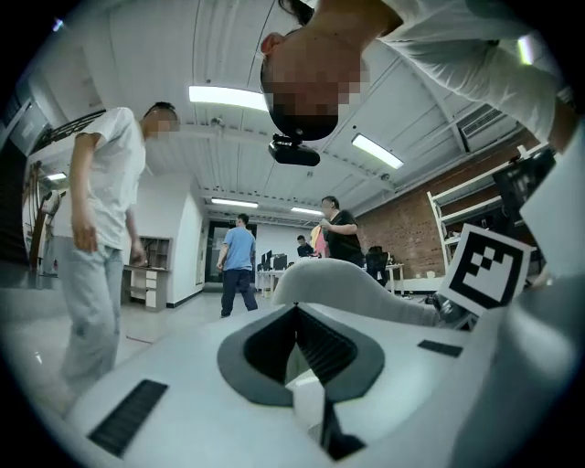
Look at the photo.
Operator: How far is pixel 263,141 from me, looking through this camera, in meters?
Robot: 1.967m.
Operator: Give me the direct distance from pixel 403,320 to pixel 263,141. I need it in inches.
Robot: 100.8in.
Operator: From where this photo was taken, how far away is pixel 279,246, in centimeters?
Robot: 523.5cm.
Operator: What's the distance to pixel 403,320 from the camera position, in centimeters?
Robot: 27.8cm.
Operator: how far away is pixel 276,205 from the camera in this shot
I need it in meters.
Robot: 4.237m.
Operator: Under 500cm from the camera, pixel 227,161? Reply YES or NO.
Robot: YES.
